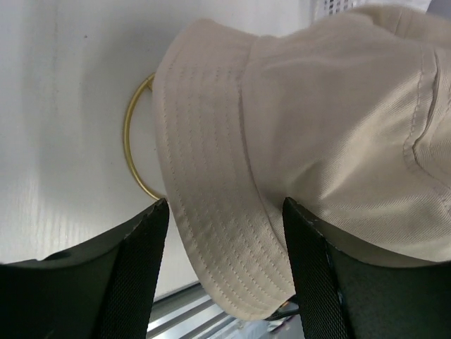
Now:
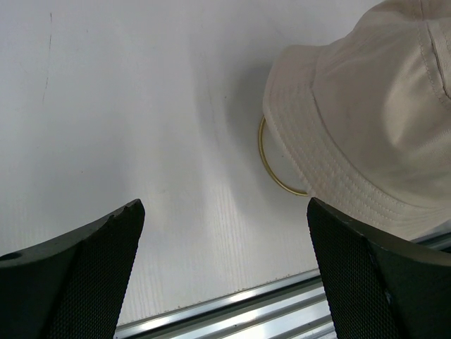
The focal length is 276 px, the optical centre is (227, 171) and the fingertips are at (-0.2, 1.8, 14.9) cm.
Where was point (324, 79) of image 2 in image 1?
[262, 73]
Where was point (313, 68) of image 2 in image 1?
[245, 52]
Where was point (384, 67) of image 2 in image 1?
[362, 85]
